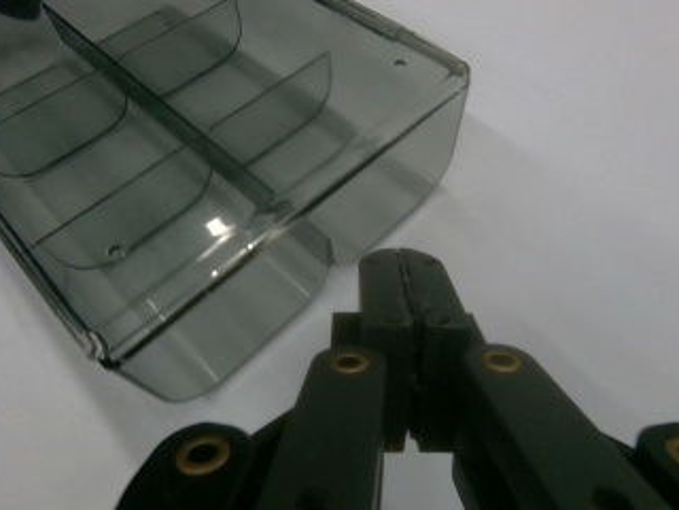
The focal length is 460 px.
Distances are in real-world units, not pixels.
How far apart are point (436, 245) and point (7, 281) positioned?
5.84 inches

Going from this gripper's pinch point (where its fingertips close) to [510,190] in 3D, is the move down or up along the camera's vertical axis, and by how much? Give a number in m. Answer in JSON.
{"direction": "up", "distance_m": 0.031}

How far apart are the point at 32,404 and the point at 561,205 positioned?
0.18 meters

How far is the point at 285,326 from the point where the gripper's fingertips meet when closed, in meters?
0.05

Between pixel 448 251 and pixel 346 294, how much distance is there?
38 mm

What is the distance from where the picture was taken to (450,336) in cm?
7.4

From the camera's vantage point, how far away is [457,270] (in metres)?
0.15

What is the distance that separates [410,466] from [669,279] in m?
0.10

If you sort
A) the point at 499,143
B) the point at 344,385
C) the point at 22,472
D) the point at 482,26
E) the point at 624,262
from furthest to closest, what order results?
the point at 482,26
the point at 499,143
the point at 624,262
the point at 22,472
the point at 344,385

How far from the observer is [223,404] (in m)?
0.14

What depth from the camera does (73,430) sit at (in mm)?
134

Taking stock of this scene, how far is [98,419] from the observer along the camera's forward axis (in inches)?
5.34

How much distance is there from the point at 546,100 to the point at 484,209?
66mm

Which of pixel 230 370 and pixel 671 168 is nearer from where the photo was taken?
pixel 230 370

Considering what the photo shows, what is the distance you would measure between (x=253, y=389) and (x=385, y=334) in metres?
0.07

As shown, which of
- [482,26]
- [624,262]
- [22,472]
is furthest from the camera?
[482,26]

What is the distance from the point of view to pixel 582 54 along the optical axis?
207 millimetres

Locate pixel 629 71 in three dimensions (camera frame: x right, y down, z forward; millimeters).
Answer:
(129, -82, 200)

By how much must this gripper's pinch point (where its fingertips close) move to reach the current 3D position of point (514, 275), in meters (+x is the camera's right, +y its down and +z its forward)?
(0.046, 0.000, 0.041)

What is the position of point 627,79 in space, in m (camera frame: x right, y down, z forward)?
(0.126, -0.077, 0.197)

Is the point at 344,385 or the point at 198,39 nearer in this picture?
the point at 344,385

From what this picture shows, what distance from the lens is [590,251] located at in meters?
0.15

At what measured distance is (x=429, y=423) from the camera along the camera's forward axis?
7.5 centimetres

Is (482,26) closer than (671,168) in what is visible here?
No

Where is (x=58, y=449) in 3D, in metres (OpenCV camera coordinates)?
(-0.079, 0.055, 0.131)

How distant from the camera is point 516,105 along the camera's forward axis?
0.632 ft

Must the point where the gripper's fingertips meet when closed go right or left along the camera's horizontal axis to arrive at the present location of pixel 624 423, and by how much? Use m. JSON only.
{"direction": "right", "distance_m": 0.067}
